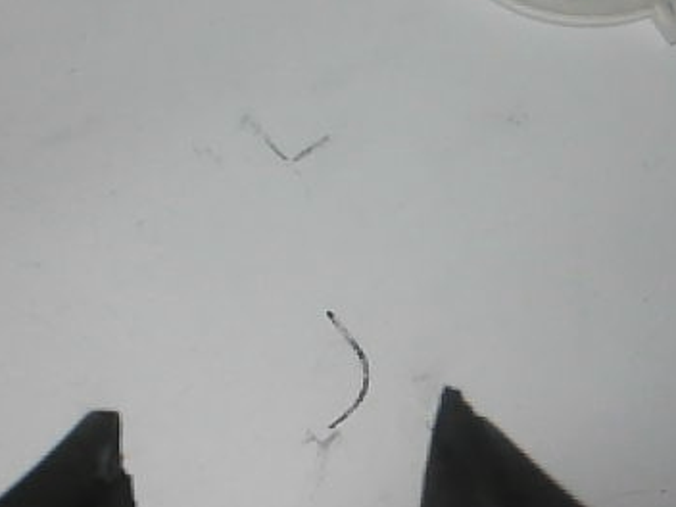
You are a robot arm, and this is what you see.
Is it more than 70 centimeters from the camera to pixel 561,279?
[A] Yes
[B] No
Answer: B
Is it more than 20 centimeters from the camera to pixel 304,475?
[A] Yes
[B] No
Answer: A
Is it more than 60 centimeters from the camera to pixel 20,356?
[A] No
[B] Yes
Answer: A
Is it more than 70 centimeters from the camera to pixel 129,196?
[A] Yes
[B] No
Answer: B
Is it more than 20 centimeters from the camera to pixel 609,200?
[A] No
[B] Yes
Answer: B
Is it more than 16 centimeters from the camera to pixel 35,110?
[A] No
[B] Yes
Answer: B
